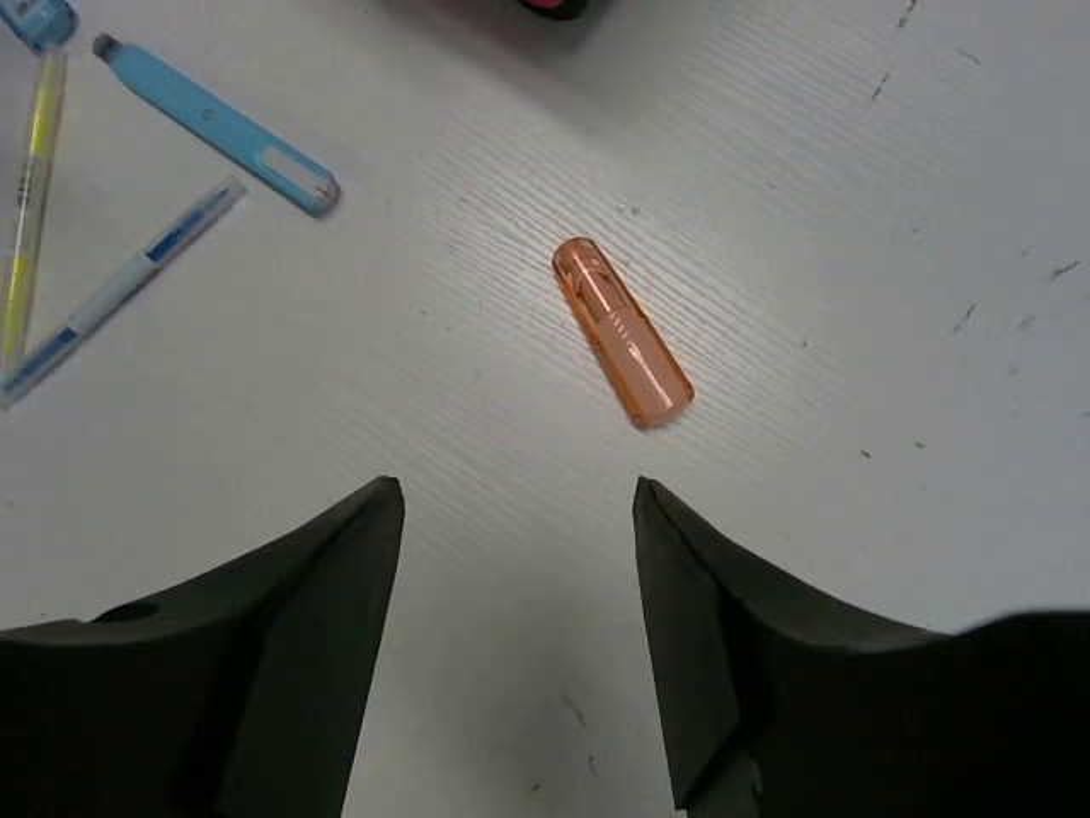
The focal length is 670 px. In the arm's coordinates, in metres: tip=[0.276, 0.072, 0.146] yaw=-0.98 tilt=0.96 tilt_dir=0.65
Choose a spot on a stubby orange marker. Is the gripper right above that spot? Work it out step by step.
Stubby orange marker: pixel (649, 379)
Spot straight below the gripper: (556, 480)
Gap right in the image: about 0.037 m
Gap up in the image: about 0.041 m
Image right, in the arm's axes = (cos(yaw), sin(yaw)) = (cos(-0.98), sin(-0.98)) = (0.557, -0.830)
Image up, in the arm's axes = (-sin(yaw), cos(yaw)) = (0.830, 0.557)
Move = gap right * image right + gap up * image up = 0.037 * (0.557, -0.830) + 0.041 * (0.830, 0.557) = (0.055, -0.008) m
Goal = tip + move = (0.276, 0.072) + (0.055, -0.008) = (0.331, 0.064) m
Distance to move = sqrt(0.055^2 + (-0.008)^2) = 0.056 m
Lined up (within 0.02 m)? 0.056 >= 0.02, so no
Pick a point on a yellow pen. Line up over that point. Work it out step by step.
Yellow pen: pixel (51, 77)
Spot straight below the gripper: (556, 480)
Gap right in the image: about -0.238 m
Gap up in the image: about 0.185 m
Image right, in the arm's axes = (cos(yaw), sin(yaw)) = (cos(-0.98), sin(-0.98)) = (0.557, -0.830)
Image up, in the arm's axes = (-sin(yaw), cos(yaw)) = (0.830, 0.557)
Move = gap right * image right + gap up * image up = -0.238 * (0.557, -0.830) + 0.185 * (0.830, 0.557) = (0.021, 0.301) m
Goal = tip + move = (0.276, 0.072) + (0.021, 0.301) = (0.297, 0.373) m
Distance to move = sqrt(0.021^2 + 0.301^2) = 0.302 m
Lined up to begin with (within 0.02 m)? 0.302 >= 0.02, so no
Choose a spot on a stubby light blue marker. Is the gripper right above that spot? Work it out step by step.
Stubby light blue marker: pixel (290, 171)
Spot straight below the gripper: (556, 480)
Gap right in the image: about -0.117 m
Gap up in the image: about 0.133 m
Image right, in the arm's axes = (cos(yaw), sin(yaw)) = (cos(-0.98), sin(-0.98)) = (0.557, -0.830)
Image up, in the arm's axes = (-sin(yaw), cos(yaw)) = (0.830, 0.557)
Move = gap right * image right + gap up * image up = -0.117 * (0.557, -0.830) + 0.133 * (0.830, 0.557) = (0.045, 0.171) m
Goal = tip + move = (0.276, 0.072) + (0.045, 0.171) = (0.321, 0.243) m
Distance to move = sqrt(0.045^2 + 0.171^2) = 0.177 m
Lined up (within 0.02 m)? 0.177 >= 0.02, so no
